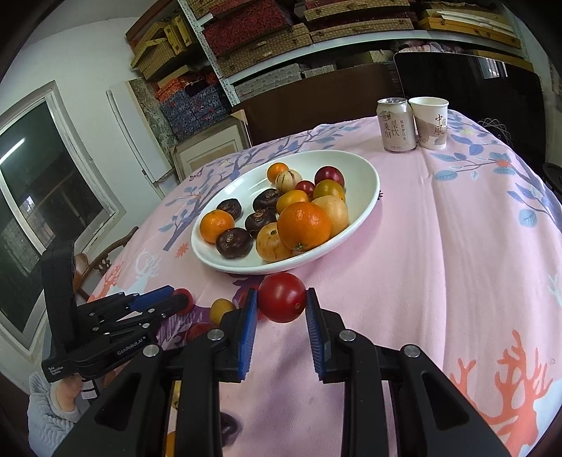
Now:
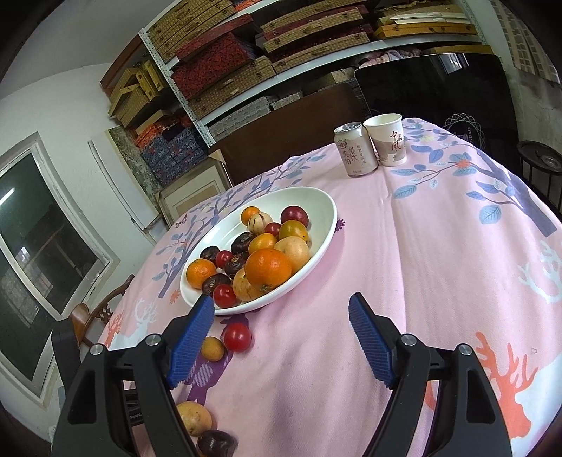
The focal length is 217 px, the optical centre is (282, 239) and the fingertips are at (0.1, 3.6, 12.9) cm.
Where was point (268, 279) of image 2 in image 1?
[306, 237]
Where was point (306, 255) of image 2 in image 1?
[345, 218]
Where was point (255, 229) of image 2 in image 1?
[283, 186]
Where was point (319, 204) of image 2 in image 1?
[357, 170]
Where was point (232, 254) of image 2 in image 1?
[254, 209]
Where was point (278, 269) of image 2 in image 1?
[319, 226]
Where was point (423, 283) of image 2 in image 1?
[466, 272]
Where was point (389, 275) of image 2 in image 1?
[431, 256]
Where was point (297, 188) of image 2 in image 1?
[332, 151]
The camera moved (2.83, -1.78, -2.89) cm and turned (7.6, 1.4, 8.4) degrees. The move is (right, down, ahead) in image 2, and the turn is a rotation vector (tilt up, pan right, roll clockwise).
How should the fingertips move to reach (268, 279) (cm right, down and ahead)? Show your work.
In image 1: (306, 237)
Lens distortion: small
Without the rotation = (306, 237) rotated by (-7.6, -1.4, -8.4) degrees = (302, 263)
Disparity in x = 302 - 268 = 34 px
Pixels from centre = 302 - 282 = 20 px
Depth = (focal length * move right - pixels from centre * move ahead) / disparity = (217 * 2.83 - 20 * (-2.89)) / 34 = (614.11 - (-57.8)) / 34 = 671.91 / 34 = 19.8 cm
Right of the camera = (x - centre x) * depth / focal length = (268 - 282) * 19.8 / 217 = -1.3 cm
Down from the camera = (y - centre y) * depth / focal length = (279 - 239) * 19.8 / 217 = 3.6 cm
Offset = (right, down, depth) - fingertips = (-1.3, 3.6, 19.8) - (0.1, 3.6, 12.9) = (-1.4, 0.0, 6.9) cm
Between the fingers? no
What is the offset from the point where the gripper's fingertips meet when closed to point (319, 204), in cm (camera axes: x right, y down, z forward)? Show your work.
In image 1: (357, 170)
Lens distortion: too large to triangulate
Depth: about 31.2 cm
Right of the camera = (x - centre x) * depth / focal length = (319 - 282) * 31.2 / 217 = 5.3 cm
Down from the camera = (y - centre y) * depth / focal length = (204 - 239) * 31.2 / 217 = -5.0 cm
Offset = (right, down, depth) - fingertips = (5.3, -5.0, 31.2) - (0.1, 3.6, 12.9) = (5.2, -8.6, 18.3) cm
Between the fingers? no
